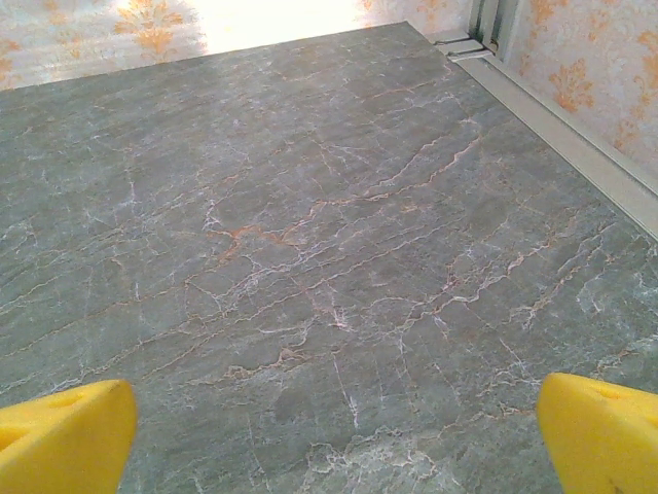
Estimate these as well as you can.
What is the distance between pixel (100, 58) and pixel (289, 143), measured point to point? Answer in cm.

23.6

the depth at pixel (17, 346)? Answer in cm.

18.8

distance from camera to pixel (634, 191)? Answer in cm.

25.7

